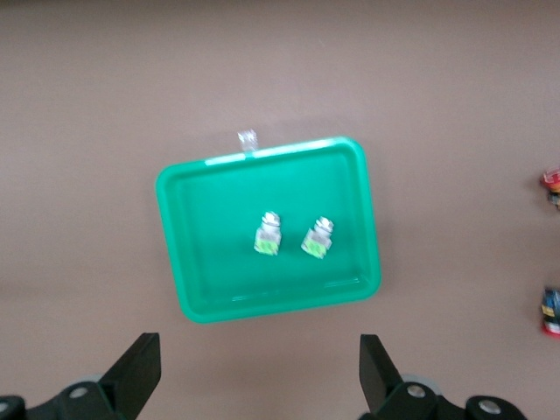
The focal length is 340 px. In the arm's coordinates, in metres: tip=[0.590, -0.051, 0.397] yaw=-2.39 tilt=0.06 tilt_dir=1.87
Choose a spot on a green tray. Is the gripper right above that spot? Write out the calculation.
Green tray: pixel (214, 200)
Where the gripper would land: (283, 216)
Offset right in the image ~ -0.113 m
Offset up in the image ~ 0.029 m
Image right, in the arm's axes = (cos(yaw), sin(yaw)) = (cos(-2.39), sin(-2.39)) = (-0.731, -0.683)
Image up, in the arm's axes = (-sin(yaw), cos(yaw)) = (0.683, -0.731)
Move = offset right * image right + offset up * image up = -0.113 * (-0.731, -0.683) + 0.029 * (0.683, -0.731) = (0.102, 0.056) m
Target = tip + move = (0.590, -0.051) + (0.102, 0.056) = (0.692, 0.005) m
Length of the move = sqrt(0.102**2 + 0.056**2) = 0.116 m
Lined up (within 0.02 m)? 0.116 >= 0.02, so no
